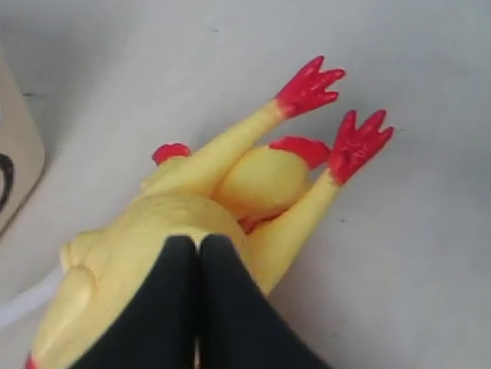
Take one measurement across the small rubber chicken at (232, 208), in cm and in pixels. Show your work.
Actual size ≈ 20.6 cm
Edge pixels: (43, 318), (383, 122)
Size in pixels = sqrt((383 - 43)^2 + (318 - 122)^2) = 392 px
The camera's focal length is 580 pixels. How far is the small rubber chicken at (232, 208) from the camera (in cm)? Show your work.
Depth = focal length * actual size / size in pixels = 580 * 20.6 / 392 = 30.5 cm
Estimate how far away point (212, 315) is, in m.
0.09
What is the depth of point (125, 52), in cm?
55.7
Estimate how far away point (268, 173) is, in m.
0.31
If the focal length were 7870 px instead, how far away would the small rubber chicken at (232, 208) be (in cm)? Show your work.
Depth = focal length * actual size / size in pixels = 7870 * 20.6 / 392 = 413.6 cm
